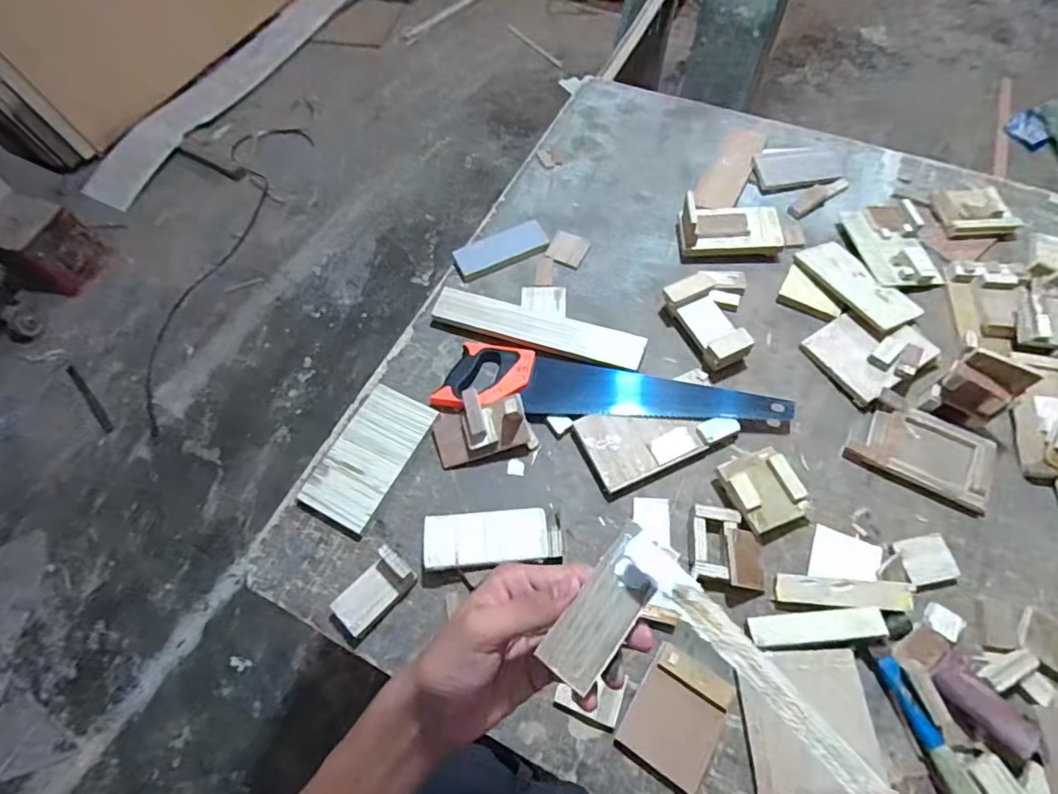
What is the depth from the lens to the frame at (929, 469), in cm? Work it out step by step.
Opposite edges: (855, 424), (992, 484)
Actual size across the line of sight ≈ 21.0 cm
Size in pixels = √((992 - 855)² + (484 - 424)²) = 150 px
Focal length ≈ 530 px
Depth = focal length · actual size / size in pixels = 530 · 21.0 / 150 = 74.2 cm
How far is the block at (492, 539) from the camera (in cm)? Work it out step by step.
Opposite edges: (423, 546), (562, 534)
Actual size across the line of sight ≈ 18.8 cm
Size in pixels = √((562 - 423)² + (546 - 534)²) = 140 px
Depth = focal length · actual size / size in pixels = 530 · 18.8 / 140 = 71.2 cm
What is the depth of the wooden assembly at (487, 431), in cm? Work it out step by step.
Opposite edges: (432, 435), (524, 412)
Actual size across the line of sight ≈ 14.1 cm
Size in pixels = √((524 - 432)² + (435 - 412)²) = 95 px
Depth = focal length · actual size / size in pixels = 530 · 14.1 / 95 = 78.7 cm
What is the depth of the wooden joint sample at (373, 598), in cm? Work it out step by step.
Opposite edges: (403, 559), (339, 625)
Actual size across the line of sight ≈ 12.0 cm
Size in pixels = √((403 - 339)² + (625 - 559)²) = 92 px
Depth = focal length · actual size / size in pixels = 530 · 12.0 / 92 = 69.1 cm
